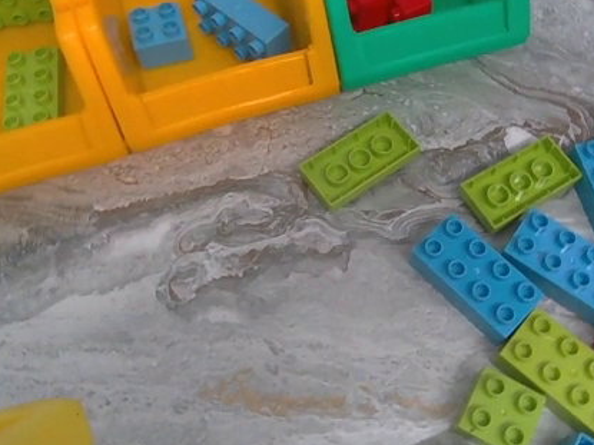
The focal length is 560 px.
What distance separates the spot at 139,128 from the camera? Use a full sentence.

The camera sees the spot at 139,128 at a depth of 30.5 centimetres.

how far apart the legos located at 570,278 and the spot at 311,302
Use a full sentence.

The segment joining the legos located at 570,278 and the spot at 311,302 has a length of 13.3 centimetres.

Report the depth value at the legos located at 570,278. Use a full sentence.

The depth of the legos located at 570,278 is 26.8 centimetres.

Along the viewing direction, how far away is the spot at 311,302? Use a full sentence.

In this image, the depth of the spot at 311,302 is roughly 29.6 centimetres.

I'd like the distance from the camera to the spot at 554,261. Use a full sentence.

The camera depth at the spot at 554,261 is 27.5 centimetres.

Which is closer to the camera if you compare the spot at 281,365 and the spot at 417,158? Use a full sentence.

Between the spot at 417,158 and the spot at 281,365, the nearer to the camera turns out to be the spot at 281,365.

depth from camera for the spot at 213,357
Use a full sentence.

The spot at 213,357 sits 28.9 centimetres from the camera.

